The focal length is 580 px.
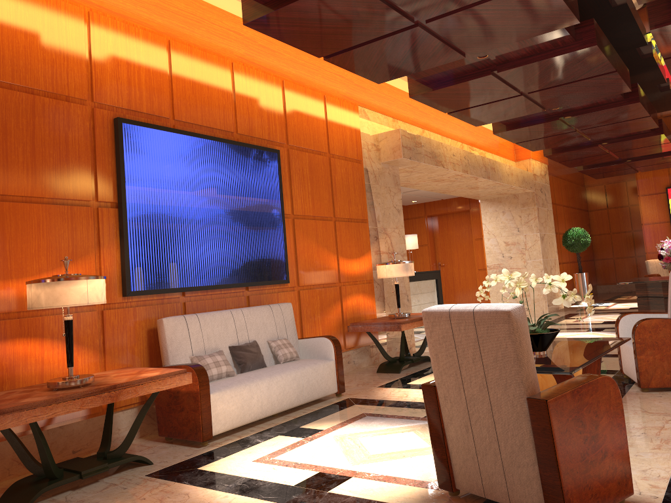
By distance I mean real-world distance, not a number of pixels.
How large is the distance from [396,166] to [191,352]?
16.0 ft

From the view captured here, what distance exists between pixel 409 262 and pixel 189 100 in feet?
10.2

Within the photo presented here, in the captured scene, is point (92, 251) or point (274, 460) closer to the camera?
point (274, 460)

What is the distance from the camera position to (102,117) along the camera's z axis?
15.3ft

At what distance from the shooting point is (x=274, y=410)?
480 centimetres

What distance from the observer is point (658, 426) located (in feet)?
12.5

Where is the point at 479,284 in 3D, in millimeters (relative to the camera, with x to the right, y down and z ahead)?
(3767, 1475, 15205)

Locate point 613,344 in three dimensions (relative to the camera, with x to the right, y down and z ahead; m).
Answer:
(2.04, 0.85, 4.26)

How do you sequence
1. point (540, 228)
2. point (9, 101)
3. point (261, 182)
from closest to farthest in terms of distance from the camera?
1. point (9, 101)
2. point (261, 182)
3. point (540, 228)

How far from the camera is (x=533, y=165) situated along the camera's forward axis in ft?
43.5

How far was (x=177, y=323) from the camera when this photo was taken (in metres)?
4.70

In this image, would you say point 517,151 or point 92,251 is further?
point 517,151

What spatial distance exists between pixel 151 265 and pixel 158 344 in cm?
66

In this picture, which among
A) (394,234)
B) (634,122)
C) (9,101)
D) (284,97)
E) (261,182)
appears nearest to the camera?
(9,101)

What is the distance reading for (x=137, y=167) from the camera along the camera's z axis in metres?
4.80

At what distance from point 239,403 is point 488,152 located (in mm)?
8923

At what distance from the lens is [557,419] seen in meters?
2.38

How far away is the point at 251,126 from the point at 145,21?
1.46 m

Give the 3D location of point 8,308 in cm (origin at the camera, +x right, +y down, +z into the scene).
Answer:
(-219, 54, 390)

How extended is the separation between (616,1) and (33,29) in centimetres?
634

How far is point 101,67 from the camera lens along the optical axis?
15.4 ft

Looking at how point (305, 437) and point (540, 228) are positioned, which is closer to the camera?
point (305, 437)

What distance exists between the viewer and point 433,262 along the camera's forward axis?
635 inches
